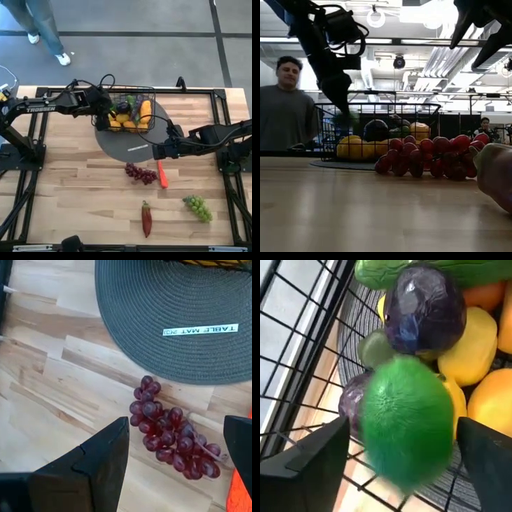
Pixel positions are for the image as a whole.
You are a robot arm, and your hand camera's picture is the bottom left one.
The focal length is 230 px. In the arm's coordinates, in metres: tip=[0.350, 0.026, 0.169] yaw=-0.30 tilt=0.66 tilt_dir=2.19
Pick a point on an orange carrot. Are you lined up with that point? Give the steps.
Orange carrot: at (238, 494)
Going straight down, the gripper lands at: (247, 406)
Offset right in the picture ≈ -0.008 m
Offset up in the picture ≈ -0.100 m
Picture right, in the arm's axes = (cos(yaw), sin(yaw)) = (cos(-0.30), sin(-0.30)) = (0.955, -0.296)
Picture up, in the arm's axes = (-sin(yaw), cos(yaw)) = (0.296, 0.955)
Move = offset right * picture right + offset up * picture up = -0.008 * (0.955, -0.296) + (-0.100) * (0.296, 0.955) = (-0.037, -0.093) m
Target = tip + move = (0.350, 0.026) + (-0.037, -0.093) = (0.313, -0.067) m
Distance to move = sqrt((-0.037)^2 + (-0.093)^2) = 0.100 m
Lined up (within 0.02 m)? 0.100 >= 0.02, so no
